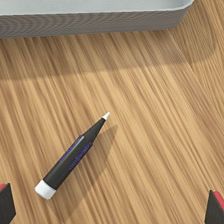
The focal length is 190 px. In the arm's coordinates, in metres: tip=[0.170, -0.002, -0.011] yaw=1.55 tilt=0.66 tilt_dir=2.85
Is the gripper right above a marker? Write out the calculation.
Marker: at (69, 160)
Spot straight below the gripper: (99, 190)
Offset right in the image ~ -0.026 m
Offset up in the image ~ 0.022 m
Image right, in the arm's axes = (cos(yaw), sin(yaw)) = (cos(1.55), sin(1.55)) = (0.021, 1.000)
Image up, in the arm's axes = (-sin(yaw), cos(yaw)) = (-1.000, 0.021)
Move = offset right * image right + offset up * image up = -0.026 * (0.021, 1.000) + 0.022 * (-1.000, 0.021) = (-0.023, -0.026) m
Goal = tip + move = (0.170, -0.002) + (-0.023, -0.026) = (0.147, -0.028) m
Length of the move = sqrt((-0.023)**2 + (-0.026)**2) = 0.035 m
Lined up (within 0.02 m)? 0.035 >= 0.02, so no
